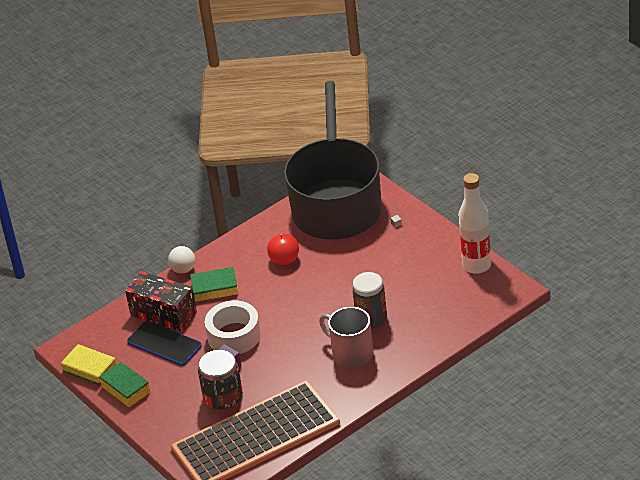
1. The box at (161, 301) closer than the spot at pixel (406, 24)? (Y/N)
Y
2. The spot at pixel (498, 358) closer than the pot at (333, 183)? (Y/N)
N
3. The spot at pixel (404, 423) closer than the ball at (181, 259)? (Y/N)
N
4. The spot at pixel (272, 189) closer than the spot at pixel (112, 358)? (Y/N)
N
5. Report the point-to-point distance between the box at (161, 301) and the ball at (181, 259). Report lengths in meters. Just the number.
0.15
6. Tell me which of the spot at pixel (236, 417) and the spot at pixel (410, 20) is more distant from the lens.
spot at pixel (410, 20)
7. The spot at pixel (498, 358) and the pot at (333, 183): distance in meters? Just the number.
1.00
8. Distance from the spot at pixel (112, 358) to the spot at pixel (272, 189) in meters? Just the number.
1.82
